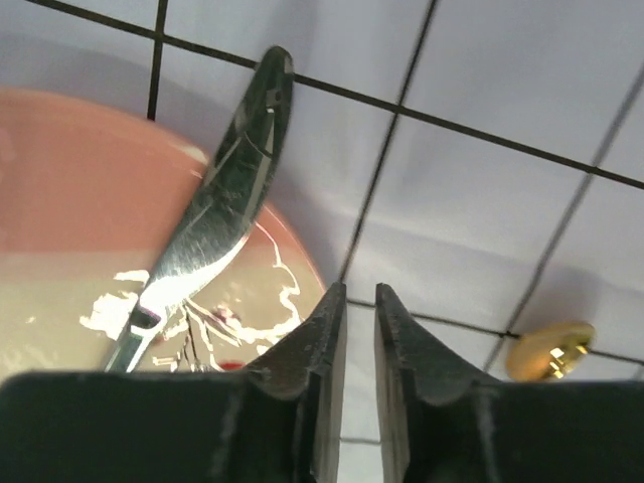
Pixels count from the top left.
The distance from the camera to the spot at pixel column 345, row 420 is 22cm.
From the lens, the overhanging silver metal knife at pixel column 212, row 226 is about 15cm away.
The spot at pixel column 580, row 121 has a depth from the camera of 15cm.
